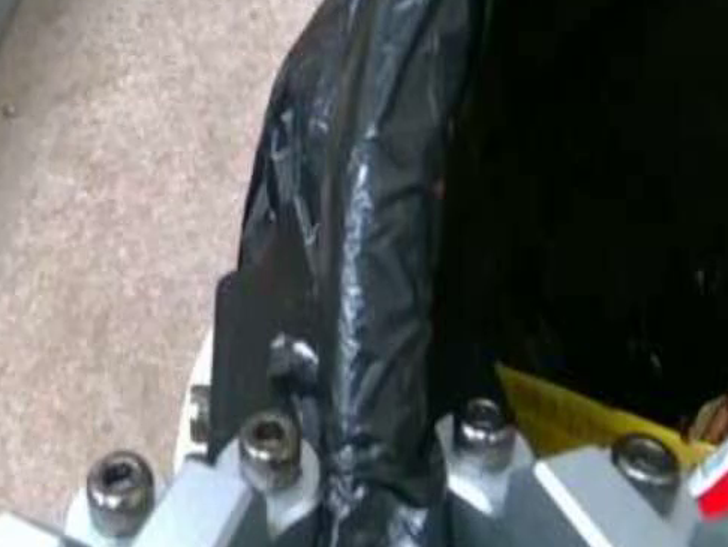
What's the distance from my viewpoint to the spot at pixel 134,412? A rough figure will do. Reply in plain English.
Along the camera's viewing axis, the spot at pixel 134,412 is 44 centimetres out.
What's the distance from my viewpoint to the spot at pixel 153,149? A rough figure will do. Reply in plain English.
Along the camera's viewing axis, the spot at pixel 153,149 is 55 centimetres out.
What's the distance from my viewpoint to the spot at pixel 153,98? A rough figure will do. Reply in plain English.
Along the camera's viewing axis, the spot at pixel 153,98 is 57 centimetres out.
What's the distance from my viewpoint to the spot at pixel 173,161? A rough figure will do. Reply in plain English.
Along the camera's viewing axis, the spot at pixel 173,161 is 54 centimetres out.
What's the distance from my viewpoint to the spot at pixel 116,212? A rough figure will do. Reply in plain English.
Along the camera's viewing axis, the spot at pixel 116,212 is 52 centimetres out.
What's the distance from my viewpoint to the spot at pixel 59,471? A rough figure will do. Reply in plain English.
Along the camera's viewing axis, the spot at pixel 59,471 is 43 centimetres out.
